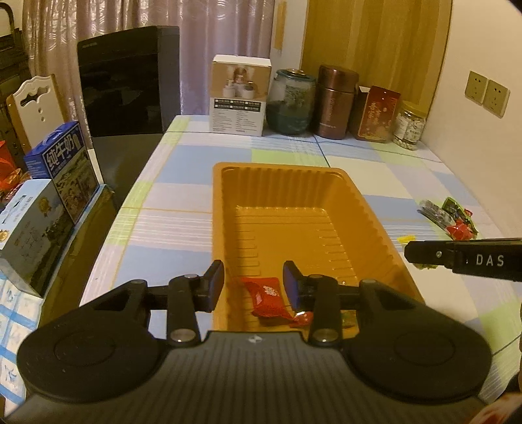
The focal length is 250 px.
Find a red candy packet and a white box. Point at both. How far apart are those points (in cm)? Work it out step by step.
Red candy packet: at (268, 295), depth ≈ 23.5 cm
White box: at (240, 95), depth ≈ 51.8 cm
Gap in the image plane ≈ 34.8 cm
Depth gap = 51.8 − 23.5 = 28.3 cm
Total distance = √(gap in the image plane² + depth gap²) = √(34.8² + 28.3²) = 44.9 cm
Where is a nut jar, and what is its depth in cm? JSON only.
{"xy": [409, 126], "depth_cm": 60.5}
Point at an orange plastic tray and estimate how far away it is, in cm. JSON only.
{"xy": [287, 173], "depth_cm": 36.8}
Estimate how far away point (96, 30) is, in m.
0.987
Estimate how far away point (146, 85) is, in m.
0.651
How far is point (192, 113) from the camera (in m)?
1.505
